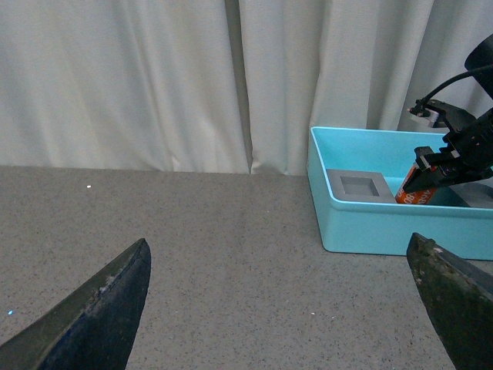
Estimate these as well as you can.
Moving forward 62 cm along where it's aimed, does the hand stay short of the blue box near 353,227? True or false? false
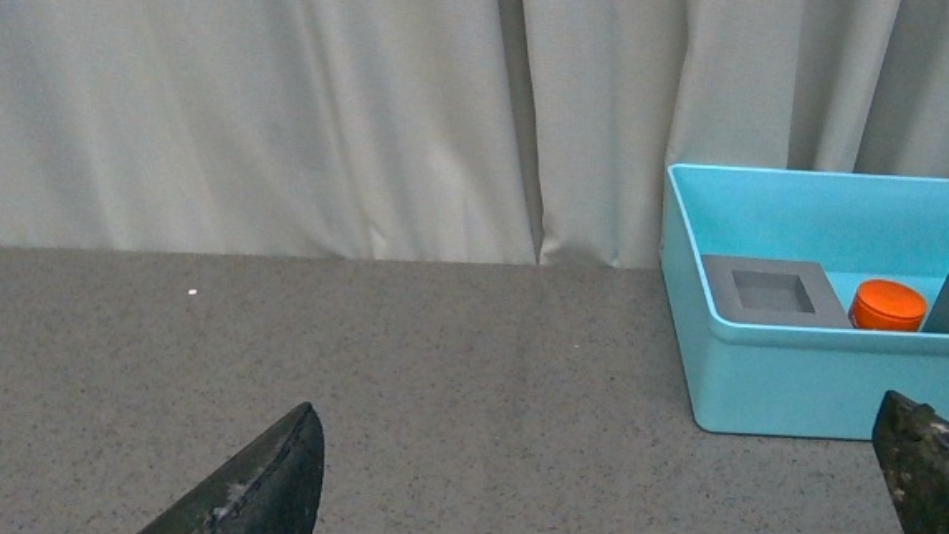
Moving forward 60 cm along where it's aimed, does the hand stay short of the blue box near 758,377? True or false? false
